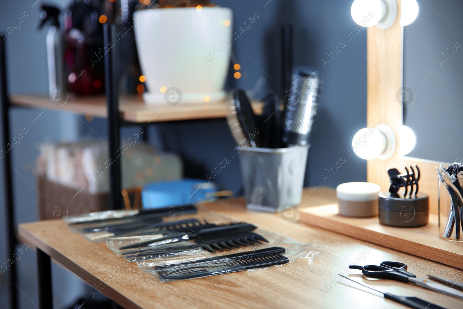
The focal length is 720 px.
Question: closer one? the white plant pot / the spray bottle near (53, 47)
Answer in a sentence.
Answer: In the depth comparison of the white plant pot and the spray bottle near (53, 47), the closer one is the white plant pot.

Question: Would a 0.3 m slot accommodate the white plant pot widthwise? (yes/no)
Answer: yes

